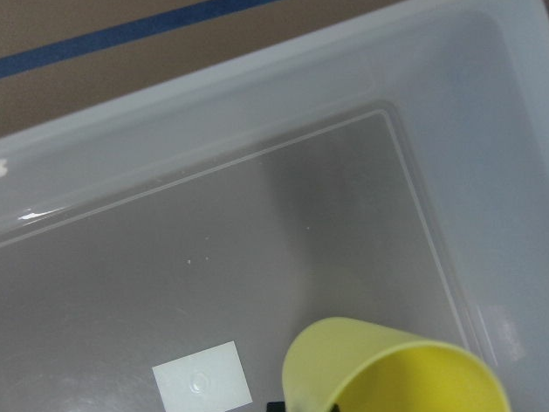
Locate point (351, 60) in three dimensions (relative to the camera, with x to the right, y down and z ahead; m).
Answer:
(0.028, -0.053, 0.150)

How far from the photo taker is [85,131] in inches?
4.78

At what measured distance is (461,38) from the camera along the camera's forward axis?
153 millimetres

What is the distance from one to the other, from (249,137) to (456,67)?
0.10 m

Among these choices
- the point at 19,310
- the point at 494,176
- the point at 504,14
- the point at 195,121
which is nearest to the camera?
the point at 504,14

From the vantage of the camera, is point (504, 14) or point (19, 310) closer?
point (504, 14)

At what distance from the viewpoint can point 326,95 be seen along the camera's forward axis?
202 millimetres

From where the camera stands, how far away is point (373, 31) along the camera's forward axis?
0.406 ft

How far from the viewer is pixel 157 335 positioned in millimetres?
214

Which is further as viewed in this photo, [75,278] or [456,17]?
[75,278]

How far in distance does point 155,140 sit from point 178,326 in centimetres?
9.8

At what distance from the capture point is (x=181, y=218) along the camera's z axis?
21.6 cm

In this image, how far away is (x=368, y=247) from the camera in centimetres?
22.3

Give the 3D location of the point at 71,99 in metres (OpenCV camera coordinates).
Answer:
(-0.107, -0.056, 0.213)

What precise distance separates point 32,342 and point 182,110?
159 millimetres

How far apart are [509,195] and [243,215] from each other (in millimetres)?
127

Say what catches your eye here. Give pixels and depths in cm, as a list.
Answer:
- small tapered yellow plastic cup [387, 363]: 20.3 cm

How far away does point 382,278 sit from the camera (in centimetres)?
22.3
